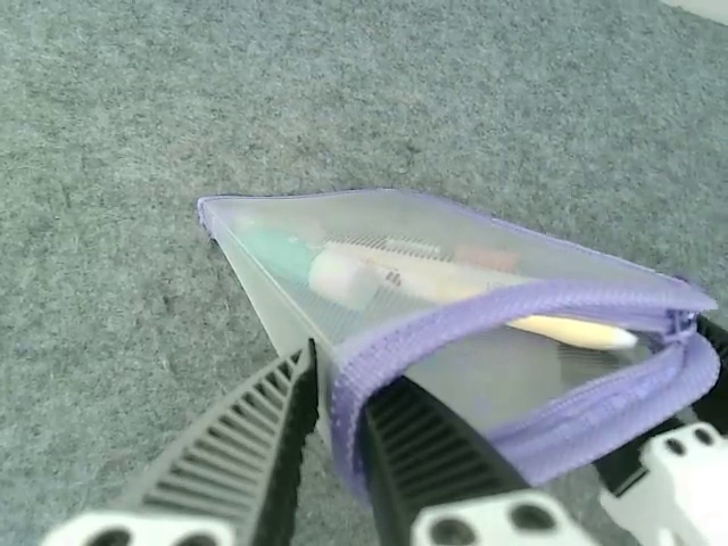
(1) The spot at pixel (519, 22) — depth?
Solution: 40.5 cm
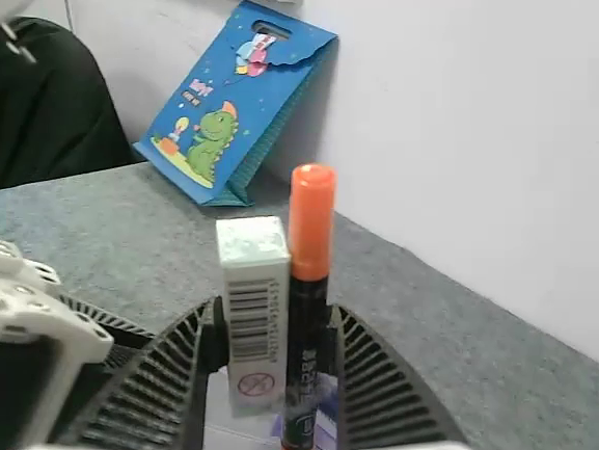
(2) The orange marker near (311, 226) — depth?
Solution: 10.8 cm
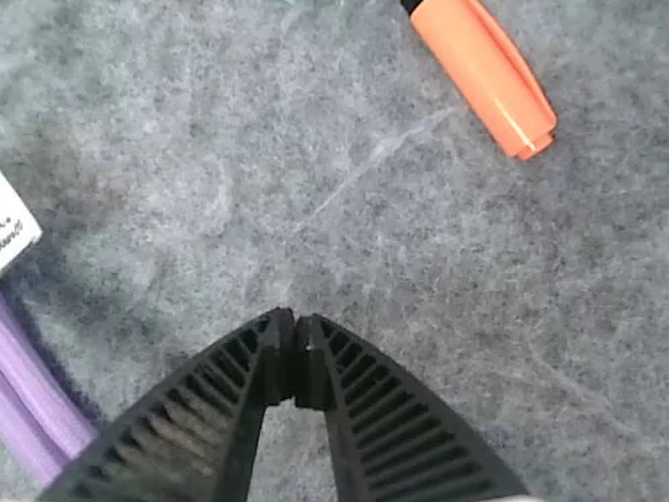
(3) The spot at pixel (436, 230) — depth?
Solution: 14.3 cm
